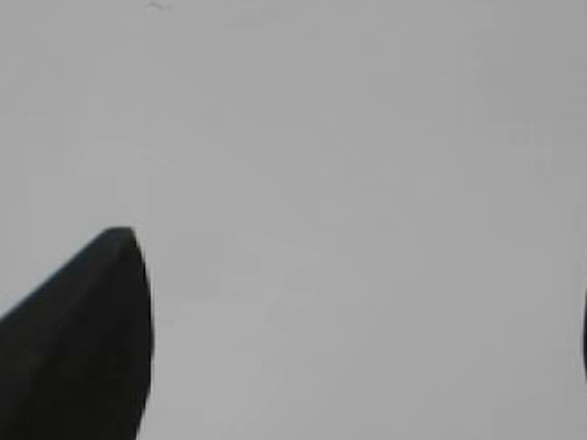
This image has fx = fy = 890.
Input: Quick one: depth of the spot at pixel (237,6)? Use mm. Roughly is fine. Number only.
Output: 460
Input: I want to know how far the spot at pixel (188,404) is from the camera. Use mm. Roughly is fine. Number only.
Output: 357
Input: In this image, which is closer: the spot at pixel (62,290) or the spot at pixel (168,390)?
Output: spot at pixel (62,290)
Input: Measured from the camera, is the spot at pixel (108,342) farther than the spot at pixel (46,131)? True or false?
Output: False
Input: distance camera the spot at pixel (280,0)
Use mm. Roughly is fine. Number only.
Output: 460
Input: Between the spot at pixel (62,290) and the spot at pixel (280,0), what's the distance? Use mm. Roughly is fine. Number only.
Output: 378
